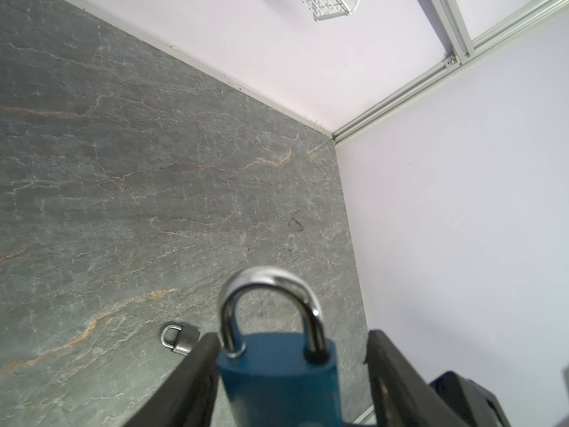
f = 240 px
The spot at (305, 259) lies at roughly 55.9 centimeters from the camera.
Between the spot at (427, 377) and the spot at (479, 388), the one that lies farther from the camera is the spot at (427, 377).
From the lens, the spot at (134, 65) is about 40.7 centimeters away.
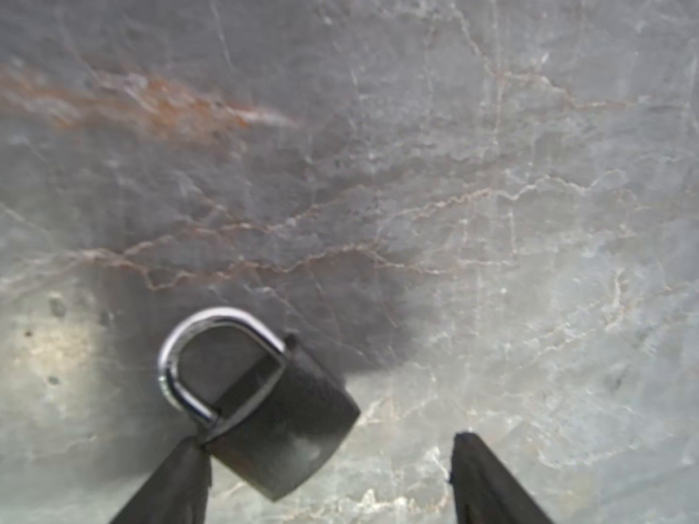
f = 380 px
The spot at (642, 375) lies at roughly 16.6 centimeters from the camera.
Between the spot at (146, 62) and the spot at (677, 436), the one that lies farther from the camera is the spot at (677, 436).
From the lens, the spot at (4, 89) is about 6.3 centimeters away.
